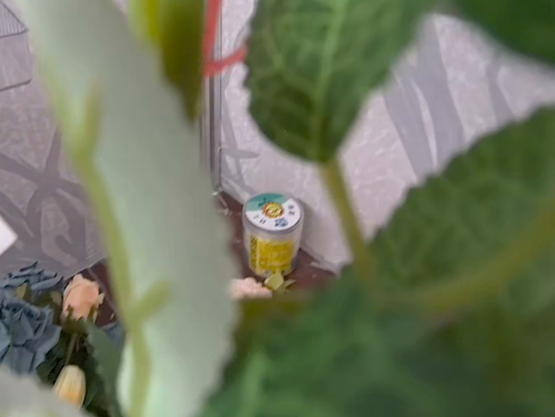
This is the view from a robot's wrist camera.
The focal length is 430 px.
Q: Say the depth of the surface at (467,54). A rough figure will do. Spell it out.
A: Eighteen inches.
Q: So how far away from us is the surface at (403,170) in this picture? A rough figure will do. Spell it out.
A: Twenty-two inches.
Q: What is the direct line distance between the surface at (387,139) and the surface at (288,199)? A rough figure will do. Spell it out.
A: Six inches.
Q: How far is the surface at (52,246) from where the picture was taken? A rough figure will do. Spell it out.
A: Twenty-five inches.
Q: Compute the depth of the surface at (387,139) in camera coordinates. A rough figure will do. Spell it out.
A: Twenty-two inches.
